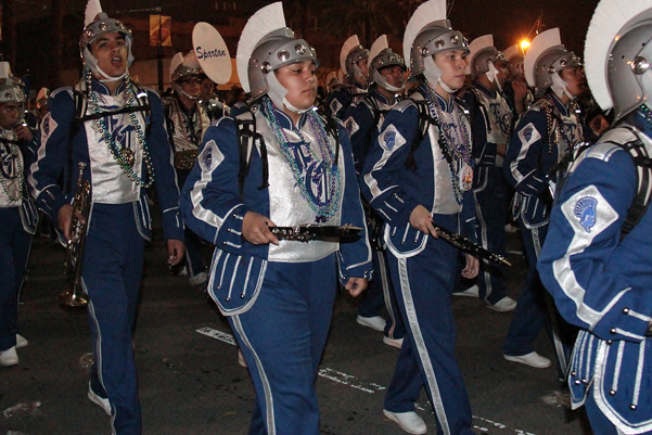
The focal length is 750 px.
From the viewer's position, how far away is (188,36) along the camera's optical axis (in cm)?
6015

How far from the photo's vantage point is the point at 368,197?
464 centimetres

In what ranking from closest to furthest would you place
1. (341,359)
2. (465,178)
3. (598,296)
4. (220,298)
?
(598,296)
(220,298)
(465,178)
(341,359)

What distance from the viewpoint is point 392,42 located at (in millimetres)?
47740

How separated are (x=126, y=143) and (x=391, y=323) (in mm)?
3161

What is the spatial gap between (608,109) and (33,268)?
28.7ft

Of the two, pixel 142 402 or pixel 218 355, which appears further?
pixel 218 355

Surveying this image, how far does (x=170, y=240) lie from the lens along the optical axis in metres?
4.91

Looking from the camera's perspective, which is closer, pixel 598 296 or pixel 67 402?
pixel 598 296

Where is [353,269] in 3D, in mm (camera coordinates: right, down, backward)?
(146, 280, -4066)

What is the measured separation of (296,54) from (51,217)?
1929 mm

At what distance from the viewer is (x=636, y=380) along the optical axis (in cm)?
264

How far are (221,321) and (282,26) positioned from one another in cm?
410

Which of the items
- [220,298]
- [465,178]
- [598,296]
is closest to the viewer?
[598,296]

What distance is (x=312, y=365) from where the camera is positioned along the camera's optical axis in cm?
371

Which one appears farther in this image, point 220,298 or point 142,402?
point 142,402

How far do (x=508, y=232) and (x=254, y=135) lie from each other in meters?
9.83

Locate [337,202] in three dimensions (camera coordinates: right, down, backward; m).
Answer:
(0.06, -0.08, -3.99)

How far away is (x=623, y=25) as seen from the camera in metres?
3.02

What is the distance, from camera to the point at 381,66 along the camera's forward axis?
8.50m

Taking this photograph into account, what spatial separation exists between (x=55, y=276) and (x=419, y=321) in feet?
21.7

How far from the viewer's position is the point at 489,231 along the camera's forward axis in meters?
8.56

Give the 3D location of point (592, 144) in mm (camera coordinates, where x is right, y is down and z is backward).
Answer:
(985, -269, -2786)
